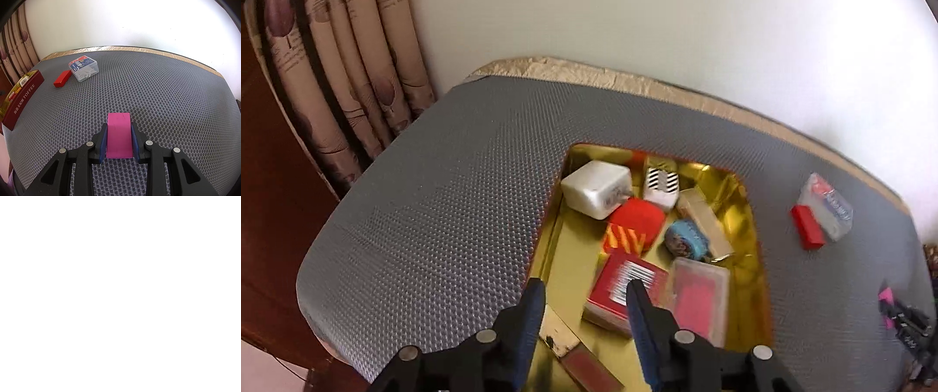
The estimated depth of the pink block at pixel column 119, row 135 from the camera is 10.2 cm.
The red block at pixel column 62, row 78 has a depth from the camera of 20.2 cm.
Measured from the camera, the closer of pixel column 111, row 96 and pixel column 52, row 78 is pixel column 111, row 96.
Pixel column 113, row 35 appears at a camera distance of 34.8 cm.
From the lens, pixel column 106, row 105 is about 15.5 cm away.
